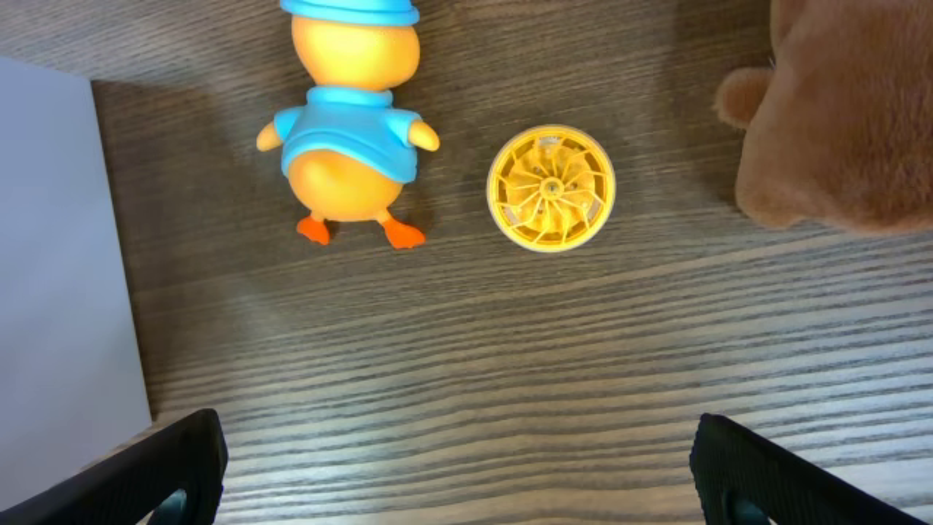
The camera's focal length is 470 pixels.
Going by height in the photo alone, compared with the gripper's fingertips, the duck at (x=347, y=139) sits higher.
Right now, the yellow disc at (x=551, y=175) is 12.4 cm from the gripper tips.
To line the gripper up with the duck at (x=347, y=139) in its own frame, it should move 4.4 cm left and 3.8 cm up.
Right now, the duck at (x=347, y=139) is 12.6 cm from the gripper tips.
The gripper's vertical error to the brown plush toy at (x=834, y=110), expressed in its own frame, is 5.3 cm up.
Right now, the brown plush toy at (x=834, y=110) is 14.9 cm from the gripper tips.
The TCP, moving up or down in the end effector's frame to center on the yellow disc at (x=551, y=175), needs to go 2.3 cm up.
